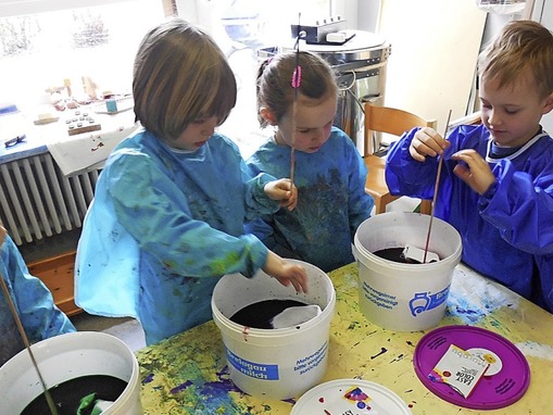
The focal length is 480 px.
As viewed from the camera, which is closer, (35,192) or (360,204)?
(360,204)

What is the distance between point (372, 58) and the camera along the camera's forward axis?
2.19 meters

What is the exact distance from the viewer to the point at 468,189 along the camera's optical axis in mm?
1107

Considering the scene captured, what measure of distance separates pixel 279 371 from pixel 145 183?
1.27ft

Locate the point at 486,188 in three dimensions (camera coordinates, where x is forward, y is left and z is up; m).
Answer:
(0.90, -0.40, 0.04)

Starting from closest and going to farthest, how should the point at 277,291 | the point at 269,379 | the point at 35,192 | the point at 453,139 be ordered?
1. the point at 269,379
2. the point at 277,291
3. the point at 453,139
4. the point at 35,192

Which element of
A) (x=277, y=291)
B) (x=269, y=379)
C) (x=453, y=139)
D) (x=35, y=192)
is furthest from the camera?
(x=35, y=192)

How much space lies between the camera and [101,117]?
2.21m

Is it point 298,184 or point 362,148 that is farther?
point 362,148

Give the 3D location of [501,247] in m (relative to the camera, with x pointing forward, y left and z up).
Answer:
(1.05, -0.50, -0.09)

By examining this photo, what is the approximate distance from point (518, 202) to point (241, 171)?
584 millimetres

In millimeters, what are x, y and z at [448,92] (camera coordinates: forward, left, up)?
(2503, -910, 608)

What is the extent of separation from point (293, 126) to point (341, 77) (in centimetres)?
117

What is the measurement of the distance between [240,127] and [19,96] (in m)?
1.08

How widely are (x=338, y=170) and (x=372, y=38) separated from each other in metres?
1.33

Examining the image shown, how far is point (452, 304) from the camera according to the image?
977 millimetres

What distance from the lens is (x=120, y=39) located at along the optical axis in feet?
8.24

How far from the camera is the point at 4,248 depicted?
97 cm

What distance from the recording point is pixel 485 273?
1.09 metres

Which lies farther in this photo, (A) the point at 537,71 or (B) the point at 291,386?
(A) the point at 537,71

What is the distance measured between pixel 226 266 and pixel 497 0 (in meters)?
1.97

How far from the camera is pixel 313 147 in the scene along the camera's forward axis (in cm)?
114

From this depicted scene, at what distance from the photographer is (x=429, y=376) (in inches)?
31.7
